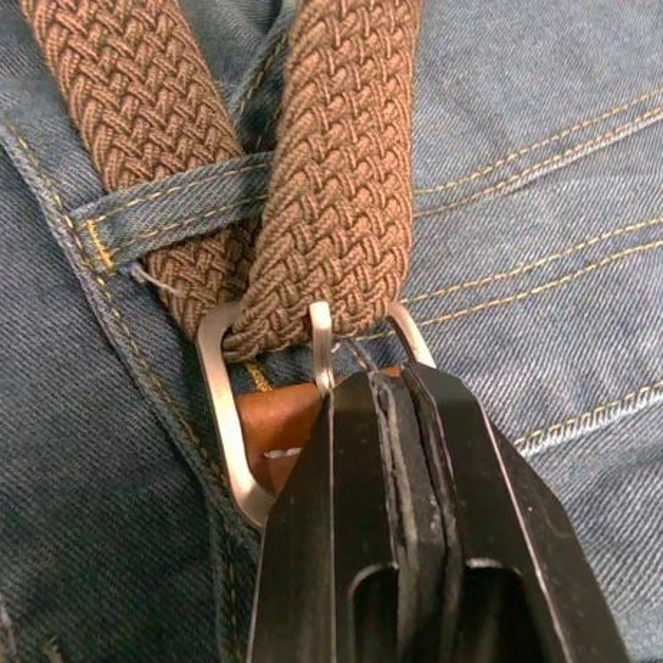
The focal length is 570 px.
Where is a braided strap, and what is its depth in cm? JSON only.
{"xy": [337, 215], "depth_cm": 9.7}
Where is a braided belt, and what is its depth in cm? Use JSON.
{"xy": [124, 58], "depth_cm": 11.0}
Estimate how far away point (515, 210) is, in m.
0.140
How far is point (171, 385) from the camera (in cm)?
10.2
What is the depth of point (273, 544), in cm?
6.0
